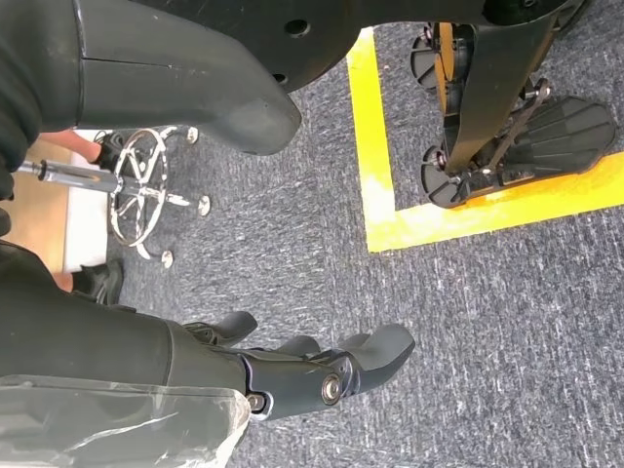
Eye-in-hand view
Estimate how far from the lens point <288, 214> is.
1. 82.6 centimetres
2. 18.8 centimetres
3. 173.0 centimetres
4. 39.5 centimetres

1

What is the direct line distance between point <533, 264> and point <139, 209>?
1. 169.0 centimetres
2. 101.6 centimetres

2

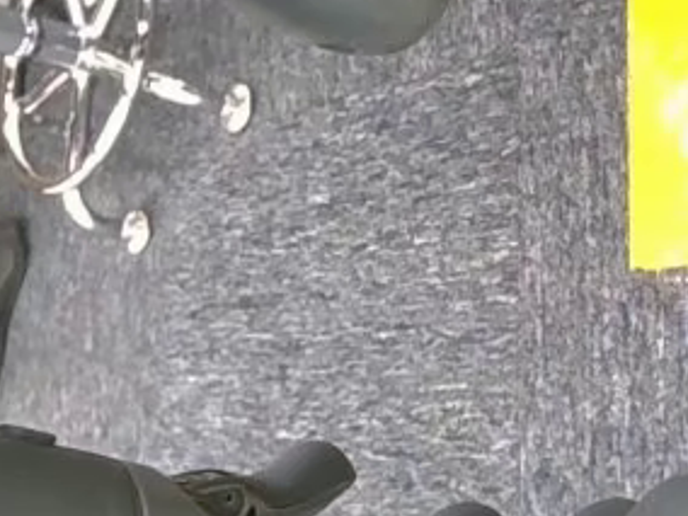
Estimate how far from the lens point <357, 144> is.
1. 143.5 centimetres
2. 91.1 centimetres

2

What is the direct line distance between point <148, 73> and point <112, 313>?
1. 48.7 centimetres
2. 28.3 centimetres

2

